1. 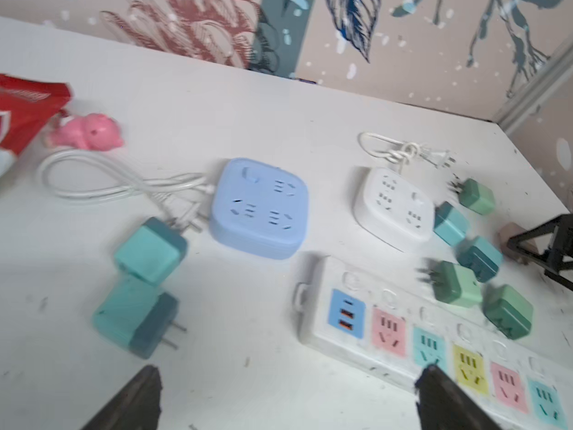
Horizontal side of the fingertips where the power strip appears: right
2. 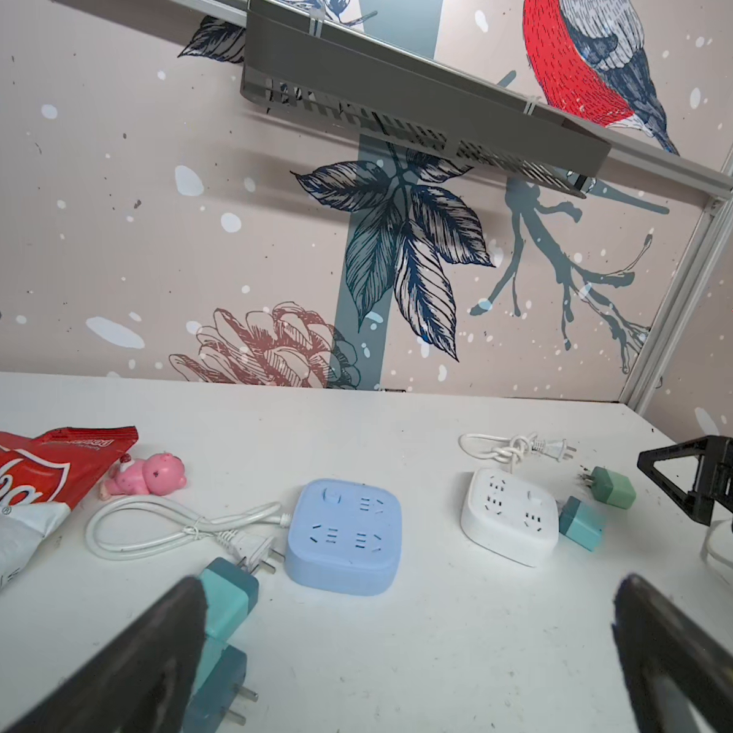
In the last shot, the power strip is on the right.
